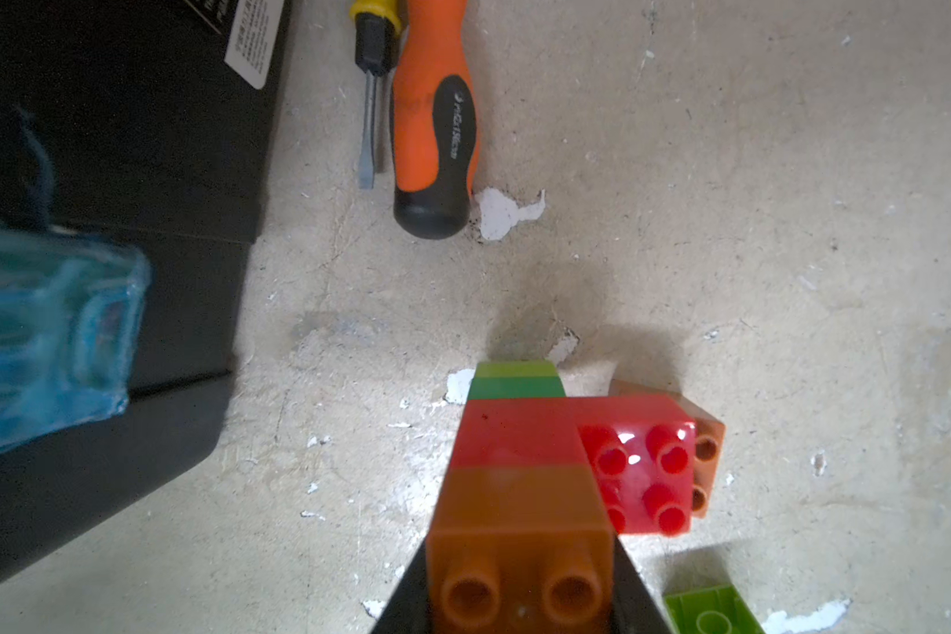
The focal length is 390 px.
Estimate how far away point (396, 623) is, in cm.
6.4
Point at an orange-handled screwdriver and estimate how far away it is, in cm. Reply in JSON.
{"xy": [431, 107], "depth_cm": 13.4}
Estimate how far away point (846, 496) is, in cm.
16.9
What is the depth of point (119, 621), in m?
0.188
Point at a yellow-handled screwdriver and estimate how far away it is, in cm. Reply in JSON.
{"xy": [373, 10], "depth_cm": 14.8}
